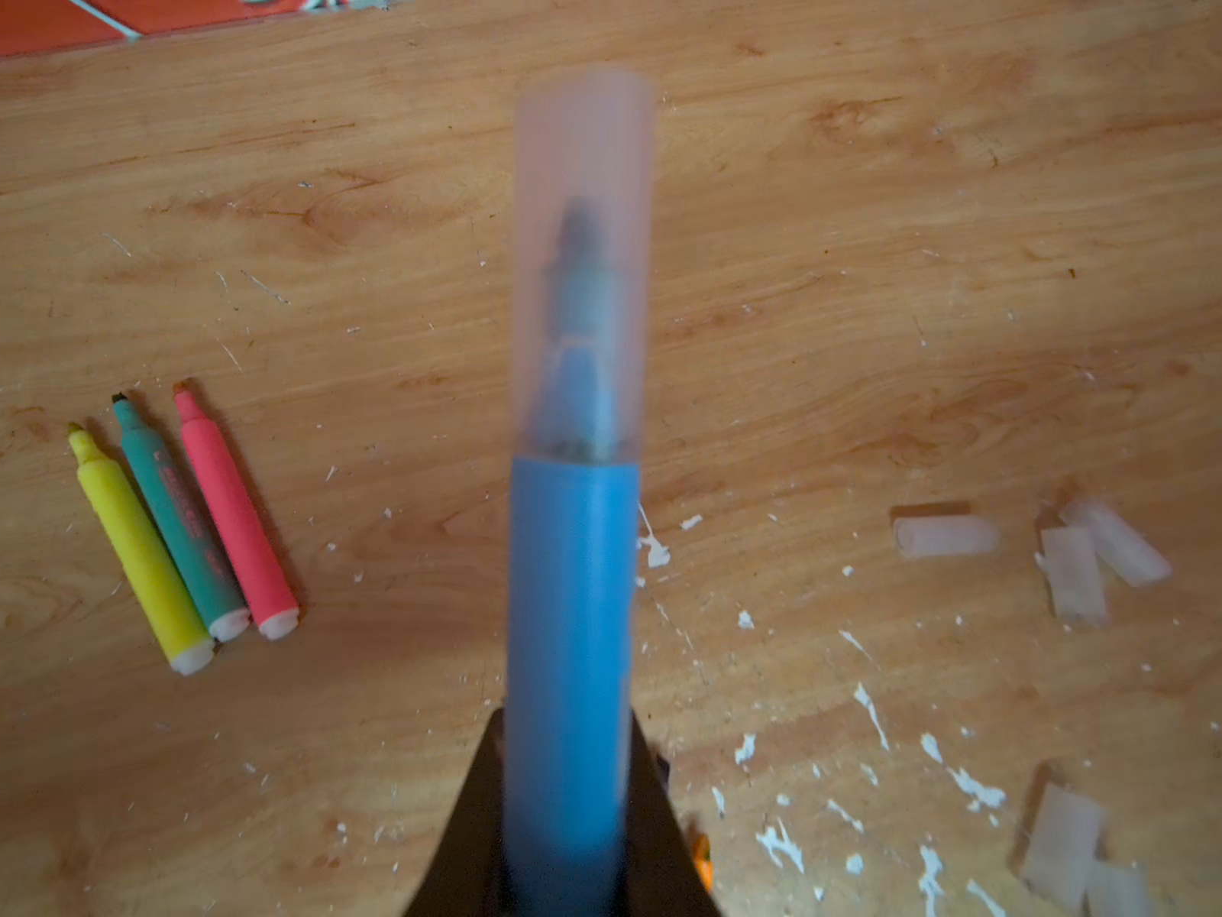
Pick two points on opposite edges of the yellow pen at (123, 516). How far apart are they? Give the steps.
Actual span: about 12.1 cm
Endpoints: (79, 425), (199, 669)
Span in the image = sqrt((199 - 79)^2 + (669 - 425)^2) = 272 px
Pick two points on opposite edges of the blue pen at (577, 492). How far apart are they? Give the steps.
Actual span: about 1.4 cm
Endpoints: (512, 491), (639, 494)
Span in the image = sqrt((639 - 512)^2 + (494 - 491)^2) = 127 px
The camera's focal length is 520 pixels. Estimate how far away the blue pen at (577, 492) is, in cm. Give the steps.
Depth = focal length * actual span / span in the image = 520 * 1.4 / 127 = 5.7 cm
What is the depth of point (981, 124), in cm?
30.8
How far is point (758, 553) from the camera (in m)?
0.23
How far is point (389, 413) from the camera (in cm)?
24.6
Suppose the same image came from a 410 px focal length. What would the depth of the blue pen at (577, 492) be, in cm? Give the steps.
Depth = focal length * actual span / span in the image = 410 * 1.4 / 127 = 4.5 cm
